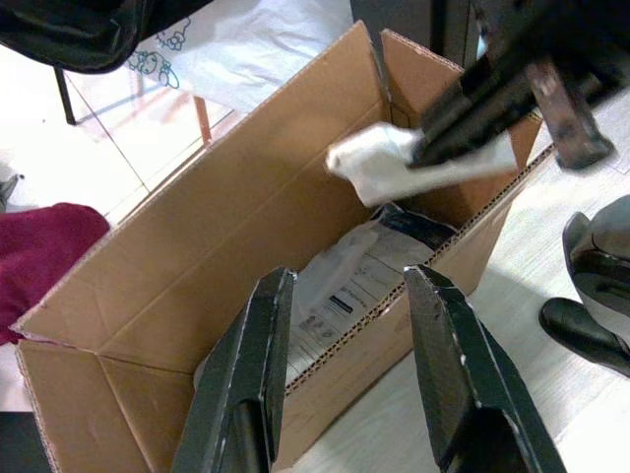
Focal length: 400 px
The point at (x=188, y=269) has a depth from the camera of 41.0 centimetres.
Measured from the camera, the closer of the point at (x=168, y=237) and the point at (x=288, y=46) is the point at (x=168, y=237).
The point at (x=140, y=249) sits 36.2 centimetres from the camera.
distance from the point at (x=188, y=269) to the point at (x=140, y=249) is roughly 6.0 centimetres
